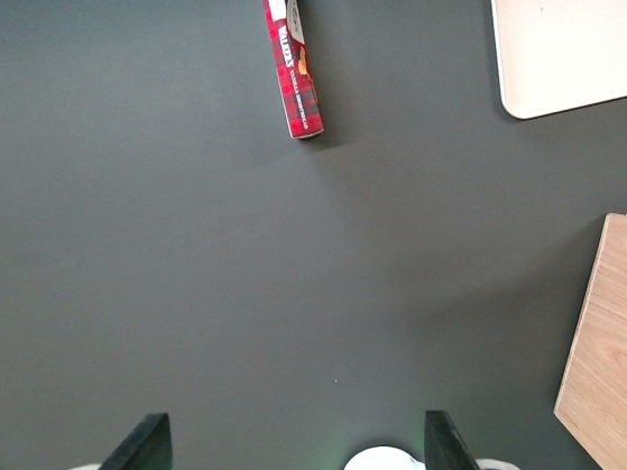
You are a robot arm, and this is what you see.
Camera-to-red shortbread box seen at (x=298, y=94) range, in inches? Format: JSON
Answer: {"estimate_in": 20.2}
